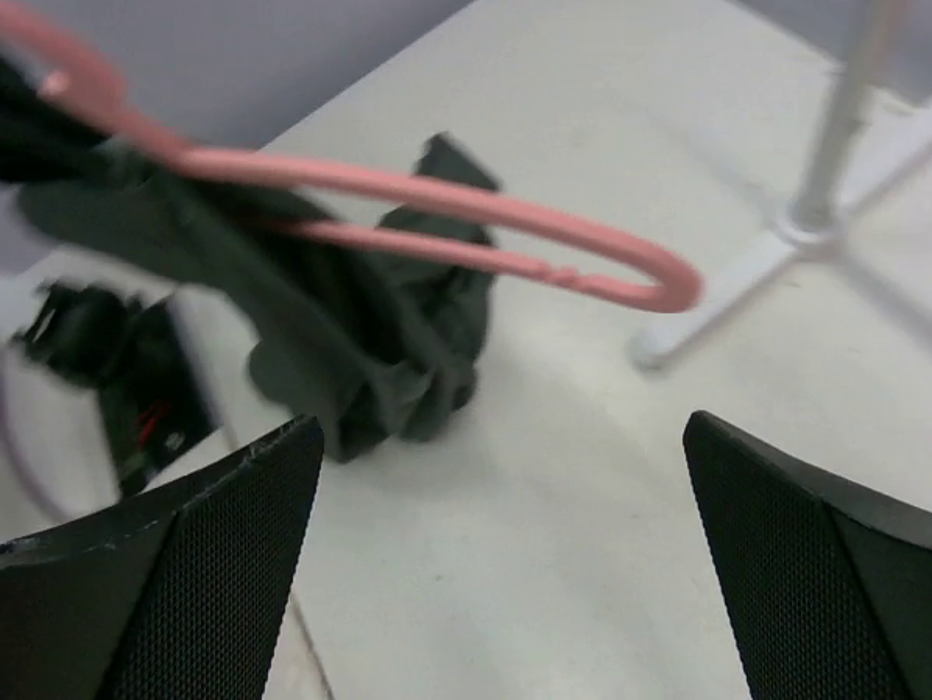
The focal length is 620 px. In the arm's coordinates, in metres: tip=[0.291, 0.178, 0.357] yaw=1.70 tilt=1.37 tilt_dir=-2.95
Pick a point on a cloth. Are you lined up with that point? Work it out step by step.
Cloth: at (371, 337)
Spot straight below the gripper: (635, 575)
Gap right in the image ≈ -0.149 m
Gap up in the image ≈ 0.138 m
Image right, in the arm's axes = (cos(yaw), sin(yaw)) = (cos(1.70), sin(1.70)) = (-0.129, 0.992)
Image up, in the arm's axes = (-sin(yaw), cos(yaw)) = (-0.992, -0.129)
Move = gap right × image right + gap up × image up = -0.149 × (-0.129, 0.992) + 0.138 × (-0.992, -0.129) = (-0.118, -0.166) m
Goal = tip + move = (0.291, 0.178) + (-0.118, -0.166) = (0.173, 0.012) m
Distance to move = √((-0.118)² + (-0.166)²) = 0.204 m
Lined up (within 0.02 m)? 0.204 ≥ 0.02, so no
